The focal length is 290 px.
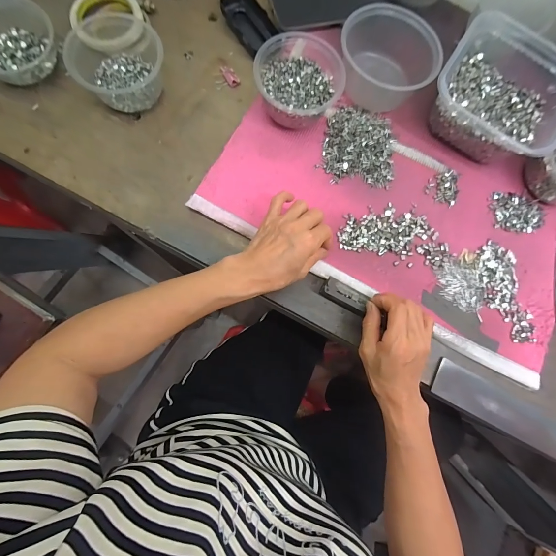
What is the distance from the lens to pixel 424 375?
15.47 inches

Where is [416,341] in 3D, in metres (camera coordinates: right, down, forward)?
(0.147, 0.068, 0.311)

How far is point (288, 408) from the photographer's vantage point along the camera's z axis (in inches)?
21.84

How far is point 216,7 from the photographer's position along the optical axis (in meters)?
0.455

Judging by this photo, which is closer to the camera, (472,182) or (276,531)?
(276,531)

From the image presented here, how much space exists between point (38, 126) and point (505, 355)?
70.5 cm

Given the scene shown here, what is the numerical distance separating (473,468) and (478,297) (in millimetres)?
817

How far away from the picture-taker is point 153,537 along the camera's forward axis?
18.2 centimetres

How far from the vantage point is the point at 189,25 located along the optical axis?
1.474ft

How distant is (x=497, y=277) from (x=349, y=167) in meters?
0.258

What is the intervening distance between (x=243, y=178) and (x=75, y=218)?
0.963 metres

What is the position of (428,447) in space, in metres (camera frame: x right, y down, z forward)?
(0.170, 0.192, 0.329)

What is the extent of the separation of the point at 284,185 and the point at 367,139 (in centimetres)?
13.6

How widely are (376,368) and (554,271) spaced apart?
325mm

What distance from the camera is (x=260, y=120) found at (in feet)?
1.367

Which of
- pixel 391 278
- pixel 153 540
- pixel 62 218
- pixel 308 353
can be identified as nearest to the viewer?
pixel 153 540

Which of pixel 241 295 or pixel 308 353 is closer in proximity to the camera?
pixel 241 295

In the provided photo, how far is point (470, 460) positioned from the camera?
91.0 cm

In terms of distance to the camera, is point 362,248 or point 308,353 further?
point 308,353

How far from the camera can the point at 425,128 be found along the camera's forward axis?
0.439 meters

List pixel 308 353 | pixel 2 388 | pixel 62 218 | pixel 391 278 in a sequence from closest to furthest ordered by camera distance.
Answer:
pixel 2 388
pixel 391 278
pixel 308 353
pixel 62 218

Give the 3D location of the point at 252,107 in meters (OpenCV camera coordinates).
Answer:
(-0.037, -0.250, 0.426)

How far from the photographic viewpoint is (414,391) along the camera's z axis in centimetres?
32.5
